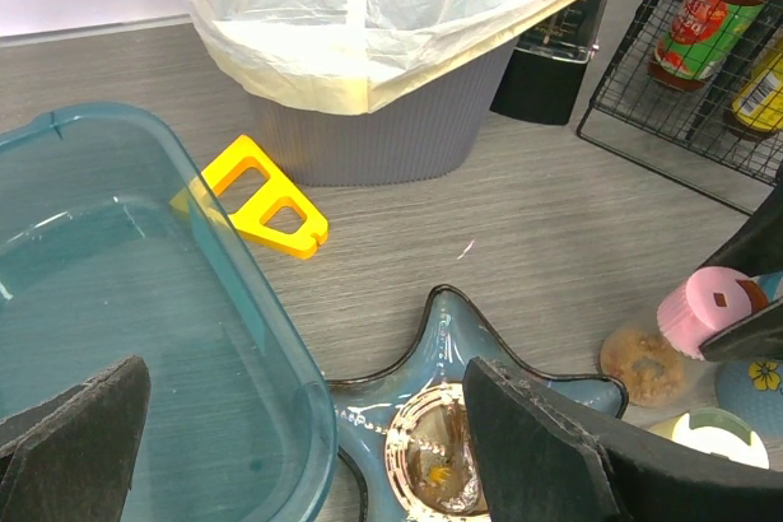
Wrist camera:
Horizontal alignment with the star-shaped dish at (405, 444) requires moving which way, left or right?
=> Right
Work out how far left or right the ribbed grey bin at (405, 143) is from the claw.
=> Right: 6.9 cm
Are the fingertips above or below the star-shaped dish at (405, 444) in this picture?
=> Above
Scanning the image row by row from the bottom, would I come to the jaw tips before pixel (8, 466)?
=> No
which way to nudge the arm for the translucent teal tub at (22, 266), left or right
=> Left
